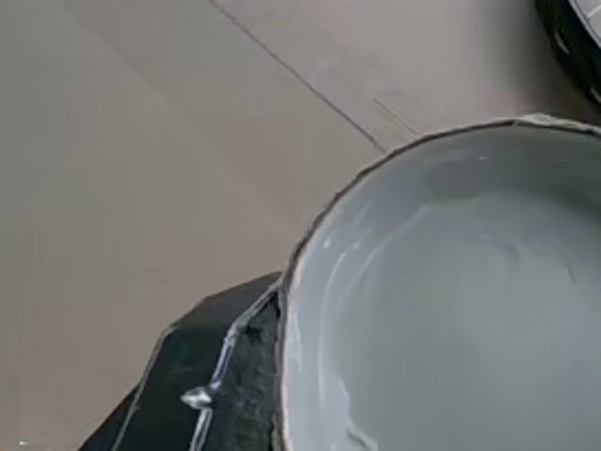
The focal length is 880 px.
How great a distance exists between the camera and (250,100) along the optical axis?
286 mm

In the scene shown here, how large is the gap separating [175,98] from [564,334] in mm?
221

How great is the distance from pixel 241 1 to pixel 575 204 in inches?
9.47

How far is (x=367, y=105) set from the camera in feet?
0.913

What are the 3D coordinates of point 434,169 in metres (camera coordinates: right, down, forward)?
(0.015, -0.006, 0.096)

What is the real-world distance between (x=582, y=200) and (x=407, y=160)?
2.0cm

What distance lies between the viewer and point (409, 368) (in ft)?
0.290

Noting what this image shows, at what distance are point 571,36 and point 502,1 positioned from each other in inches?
1.49

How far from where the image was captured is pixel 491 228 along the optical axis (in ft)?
0.310

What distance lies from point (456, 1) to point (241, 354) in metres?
0.246

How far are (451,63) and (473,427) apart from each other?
0.710 ft

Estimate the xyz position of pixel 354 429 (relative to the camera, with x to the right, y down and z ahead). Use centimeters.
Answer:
(0.5, 2.0, 8.5)

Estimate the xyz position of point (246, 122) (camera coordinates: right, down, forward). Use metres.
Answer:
(-0.016, -0.033, 0.280)

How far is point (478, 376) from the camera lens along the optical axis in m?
0.087

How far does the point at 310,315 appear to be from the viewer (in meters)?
0.091

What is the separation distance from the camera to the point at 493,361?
87mm

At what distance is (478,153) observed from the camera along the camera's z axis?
0.095m

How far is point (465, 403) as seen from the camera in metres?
0.085
